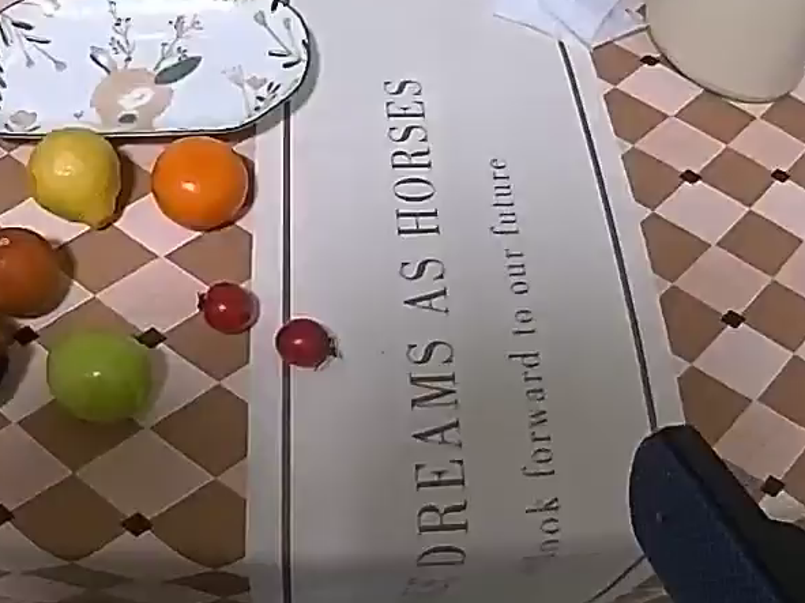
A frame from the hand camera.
comparing the green fruit seen at (100, 375) and the plate seen at (131, 61), the one that's actually smaller is the green fruit.
For the green fruit seen at (100, 375) versus the plate seen at (131, 61) in the camera frame, the vertical direction is down.
The vertical direction in the picture that takes the orange seen at (199, 178) to the plate seen at (131, 61) is up.
